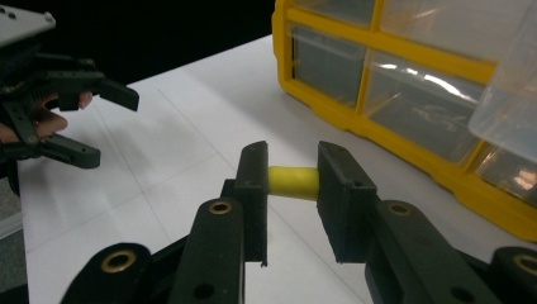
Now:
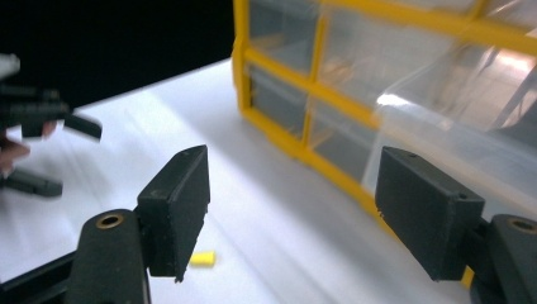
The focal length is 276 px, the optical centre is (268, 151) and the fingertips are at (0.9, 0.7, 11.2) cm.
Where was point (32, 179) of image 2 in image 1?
[70, 143]
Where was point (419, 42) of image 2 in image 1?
out of view
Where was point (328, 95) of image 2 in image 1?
[394, 43]
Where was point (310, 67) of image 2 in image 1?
[371, 16]
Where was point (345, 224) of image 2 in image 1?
[415, 199]
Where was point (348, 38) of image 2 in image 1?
out of view
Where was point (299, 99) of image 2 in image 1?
[355, 56]
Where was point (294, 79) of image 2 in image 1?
[349, 32]
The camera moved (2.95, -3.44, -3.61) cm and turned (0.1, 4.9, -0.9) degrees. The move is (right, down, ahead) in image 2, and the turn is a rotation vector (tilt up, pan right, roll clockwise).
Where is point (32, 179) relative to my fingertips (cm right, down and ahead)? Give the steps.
Match in image 1: (70, 143)
Lens distortion: small
Without the rotation = (70, 143) rotated by (-0.1, -4.9, 0.9) degrees = (32, 139)
Parallax in y = 139 - 179 = -40 px
Pixels from centre = 139 - 151 = -12 px
Depth = (focal length * move down - pixels from centre * move ahead) / parallax = (276 * (-3.44) - (-12) * (-3.61)) / (-40) = (-949.44 - 43.32) / (-40) = -992.76 / (-40) = 24.8 cm
Right of the camera ~ -21.4 cm
Down from the camera ~ 2.5 cm
From the fingertips = (right, down, depth) - fingertips = (-21.4, 2.5, 24.8) - (0.9, 0.7, 11.2) = (-22.3, 1.8, 13.6) cm
Between the fingers? no
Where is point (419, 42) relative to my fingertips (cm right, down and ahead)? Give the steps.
Match in image 1: out of view, so can't triangulate
Depth ~ 20.3 cm
Right of the camera ~ 11.3 cm
Down from the camera ~ -8.1 cm
From the fingertips = (right, down, depth) - fingertips = (11.3, -8.1, 20.3) - (0.9, 0.7, 11.2) = (10.4, -8.8, 9.1) cm
Between the fingers? no
